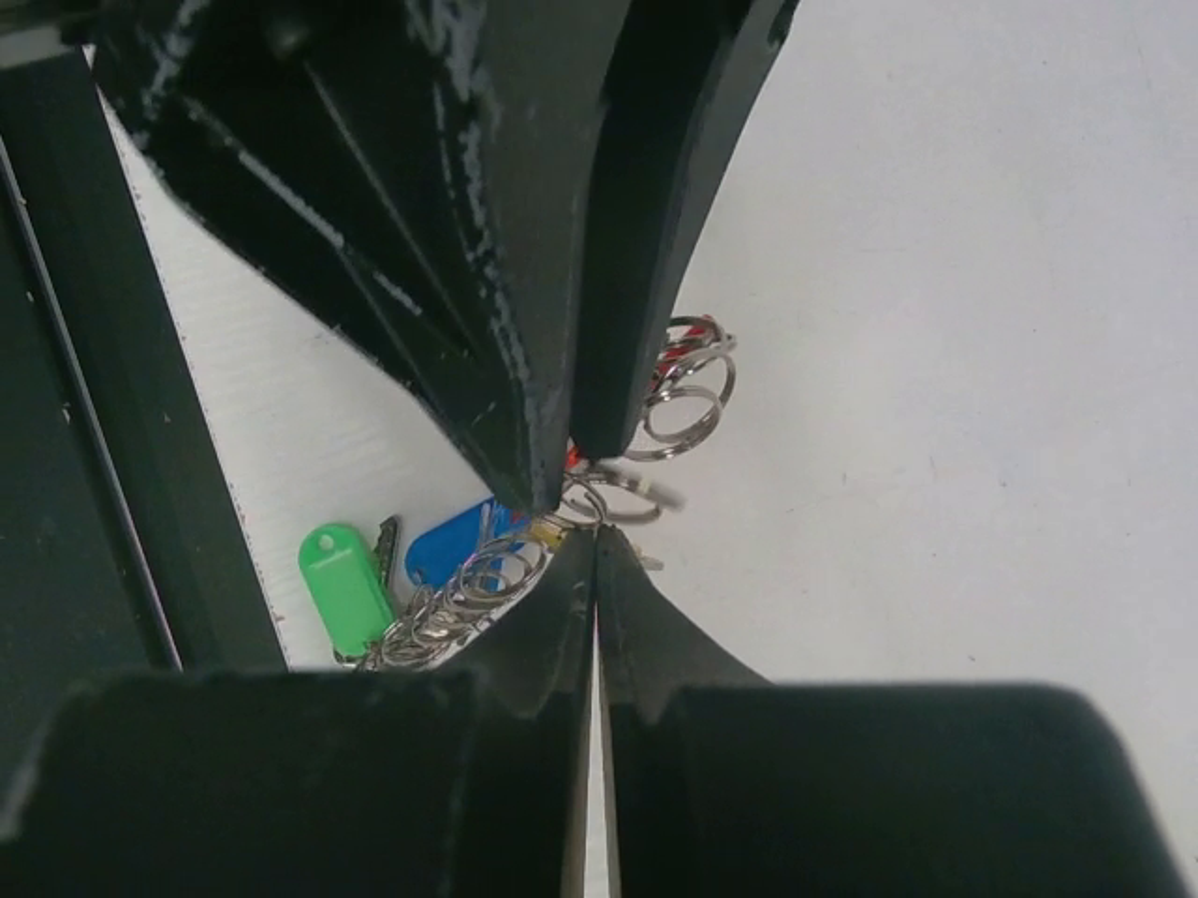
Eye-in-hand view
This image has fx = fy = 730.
The breadth of the green key is about 2 centimetres.
The estimate for the length of the green key is 4 centimetres.
